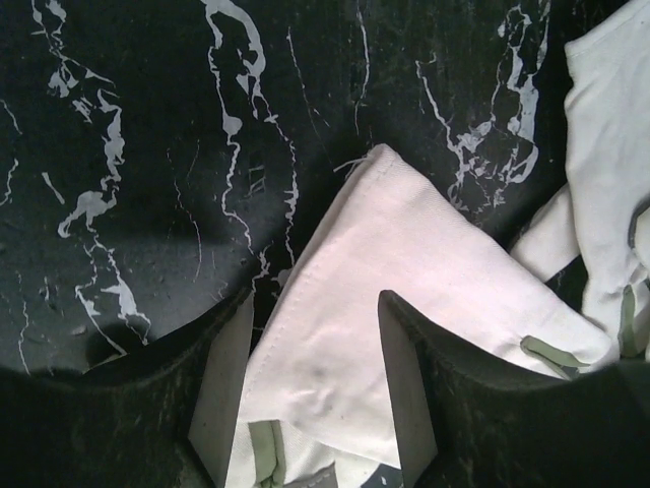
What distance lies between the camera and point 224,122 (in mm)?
144

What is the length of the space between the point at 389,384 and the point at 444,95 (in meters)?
0.12

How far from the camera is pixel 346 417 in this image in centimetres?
20.2

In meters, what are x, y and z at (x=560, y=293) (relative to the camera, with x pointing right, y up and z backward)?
(0.155, -0.029, -0.252)

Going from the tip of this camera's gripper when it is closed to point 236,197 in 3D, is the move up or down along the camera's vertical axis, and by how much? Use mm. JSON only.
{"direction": "up", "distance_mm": 38}

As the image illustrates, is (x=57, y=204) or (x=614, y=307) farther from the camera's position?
(x=614, y=307)

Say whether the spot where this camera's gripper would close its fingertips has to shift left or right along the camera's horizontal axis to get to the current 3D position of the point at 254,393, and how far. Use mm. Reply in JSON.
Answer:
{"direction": "left", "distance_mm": 26}

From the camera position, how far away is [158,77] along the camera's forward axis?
131mm

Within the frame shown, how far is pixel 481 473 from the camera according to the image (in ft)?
0.20

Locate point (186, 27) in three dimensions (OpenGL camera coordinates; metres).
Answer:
(-0.043, 0.071, -0.128)

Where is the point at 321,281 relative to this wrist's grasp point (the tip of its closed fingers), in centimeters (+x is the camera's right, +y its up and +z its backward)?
(0.3, 0.4, -2.6)

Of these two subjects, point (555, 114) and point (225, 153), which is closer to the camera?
point (225, 153)

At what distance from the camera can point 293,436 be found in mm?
198

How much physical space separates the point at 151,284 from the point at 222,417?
0.07 m

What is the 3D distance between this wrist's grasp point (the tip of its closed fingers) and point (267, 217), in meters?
0.04

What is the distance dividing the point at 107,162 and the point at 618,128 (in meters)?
0.23

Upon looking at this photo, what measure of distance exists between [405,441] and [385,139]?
0.384ft

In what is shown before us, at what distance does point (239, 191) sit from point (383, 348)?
0.08m

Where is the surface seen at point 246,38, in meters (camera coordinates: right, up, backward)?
(-0.024, 0.072, -0.136)

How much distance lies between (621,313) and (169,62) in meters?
0.30

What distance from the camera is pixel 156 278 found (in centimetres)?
15.7

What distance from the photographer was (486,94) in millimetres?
179

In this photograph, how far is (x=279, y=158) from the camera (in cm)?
15.6

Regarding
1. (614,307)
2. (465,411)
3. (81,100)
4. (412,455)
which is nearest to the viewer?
(465,411)

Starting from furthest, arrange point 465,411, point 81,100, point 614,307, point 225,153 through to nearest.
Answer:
point 614,307
point 225,153
point 81,100
point 465,411

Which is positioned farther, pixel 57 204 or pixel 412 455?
pixel 57 204

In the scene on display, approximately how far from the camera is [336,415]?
19.7 centimetres
